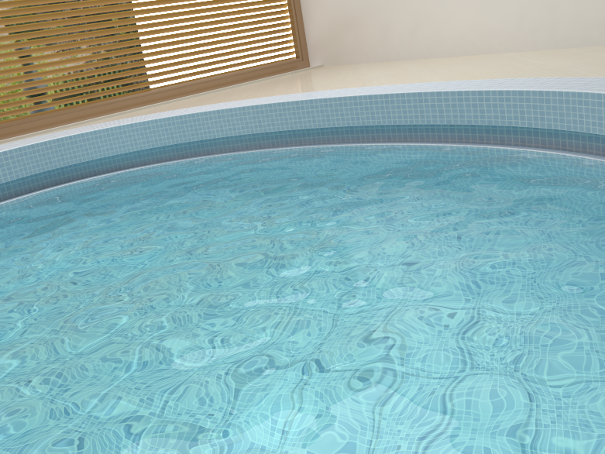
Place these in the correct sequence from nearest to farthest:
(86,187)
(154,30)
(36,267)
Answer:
(36,267), (86,187), (154,30)

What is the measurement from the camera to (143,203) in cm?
393

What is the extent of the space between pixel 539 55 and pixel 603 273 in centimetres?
401

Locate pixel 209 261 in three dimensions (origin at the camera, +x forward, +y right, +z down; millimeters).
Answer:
(2793, -376, 139)

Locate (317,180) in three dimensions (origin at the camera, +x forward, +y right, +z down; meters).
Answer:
(3.80, 0.09, -0.26)

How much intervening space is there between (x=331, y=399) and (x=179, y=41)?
19.9ft

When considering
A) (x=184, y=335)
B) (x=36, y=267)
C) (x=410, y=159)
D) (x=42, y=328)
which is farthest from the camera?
(x=410, y=159)

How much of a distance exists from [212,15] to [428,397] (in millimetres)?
6453

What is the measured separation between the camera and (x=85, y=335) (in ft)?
7.49

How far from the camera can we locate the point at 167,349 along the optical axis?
209 cm

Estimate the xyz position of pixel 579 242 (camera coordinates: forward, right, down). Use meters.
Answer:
(2.37, 0.96, 0.05)

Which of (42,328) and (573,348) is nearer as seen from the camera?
(573,348)

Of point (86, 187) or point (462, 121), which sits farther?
point (86, 187)

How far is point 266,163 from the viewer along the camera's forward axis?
447 centimetres

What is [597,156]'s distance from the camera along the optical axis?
3.35 m

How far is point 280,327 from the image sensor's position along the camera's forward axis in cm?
211

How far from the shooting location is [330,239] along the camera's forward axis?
2823 millimetres

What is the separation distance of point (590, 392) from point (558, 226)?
43.9 inches

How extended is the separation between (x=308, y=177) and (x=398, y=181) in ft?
2.01

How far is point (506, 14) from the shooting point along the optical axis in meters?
6.11

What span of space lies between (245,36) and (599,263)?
616 cm

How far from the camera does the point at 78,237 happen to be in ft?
11.3

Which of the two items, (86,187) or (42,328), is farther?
(86,187)
